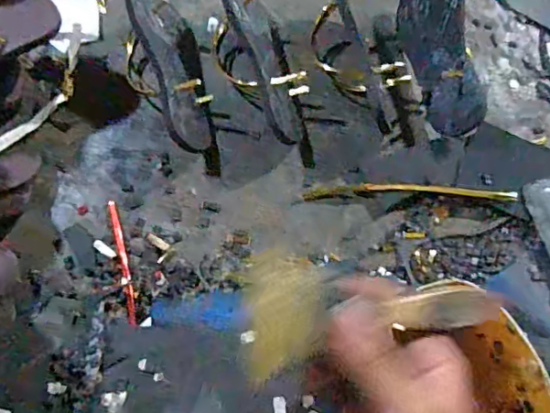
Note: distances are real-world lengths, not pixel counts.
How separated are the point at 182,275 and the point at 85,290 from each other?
0.112 meters

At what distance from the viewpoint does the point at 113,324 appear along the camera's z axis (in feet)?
1.939

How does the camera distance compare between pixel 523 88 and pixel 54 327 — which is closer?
pixel 54 327

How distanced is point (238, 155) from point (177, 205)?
0.323 feet

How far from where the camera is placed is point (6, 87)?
2.105ft

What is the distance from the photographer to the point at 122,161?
663 mm

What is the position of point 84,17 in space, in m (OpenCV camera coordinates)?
(-0.256, -0.254, 0.712)

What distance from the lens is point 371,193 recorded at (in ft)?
2.140

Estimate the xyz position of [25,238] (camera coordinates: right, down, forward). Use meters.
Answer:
(-0.288, 0.037, 0.609)

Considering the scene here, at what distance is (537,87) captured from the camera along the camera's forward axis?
70.2 centimetres

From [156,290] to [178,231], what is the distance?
0.249 feet

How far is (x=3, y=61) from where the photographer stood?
63.6cm

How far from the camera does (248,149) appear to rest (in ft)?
2.193

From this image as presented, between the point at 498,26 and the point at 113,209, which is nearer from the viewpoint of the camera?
the point at 113,209

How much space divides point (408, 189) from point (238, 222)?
0.215 meters

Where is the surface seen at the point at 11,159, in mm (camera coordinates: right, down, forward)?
(-311, -55, 626)

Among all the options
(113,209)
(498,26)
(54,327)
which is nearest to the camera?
(54,327)

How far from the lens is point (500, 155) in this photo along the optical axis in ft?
2.182

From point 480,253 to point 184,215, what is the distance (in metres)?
0.363

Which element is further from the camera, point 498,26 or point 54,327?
point 498,26

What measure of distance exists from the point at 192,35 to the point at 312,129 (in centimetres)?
20.8

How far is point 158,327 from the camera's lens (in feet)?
1.938

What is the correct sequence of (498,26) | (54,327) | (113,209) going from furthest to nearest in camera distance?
(498,26), (113,209), (54,327)
